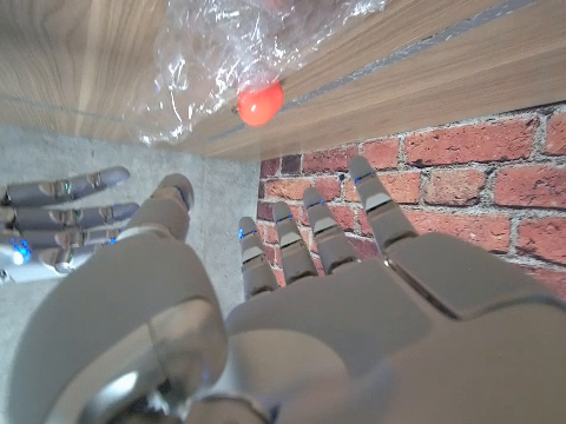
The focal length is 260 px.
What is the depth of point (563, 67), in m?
0.281
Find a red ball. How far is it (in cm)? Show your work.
Pixel: (261, 104)
Edge pixels: (240, 111), (282, 100)
Size in the image = sqrt((282 - 240)^2 + (111 - 100)^2) = 43 px
Real size: about 5.2 cm
Depth = focal length * real size / size in the image = 260 * 5.2 / 43 = 31.4 cm
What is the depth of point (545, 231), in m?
0.376
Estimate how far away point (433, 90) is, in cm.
34.2
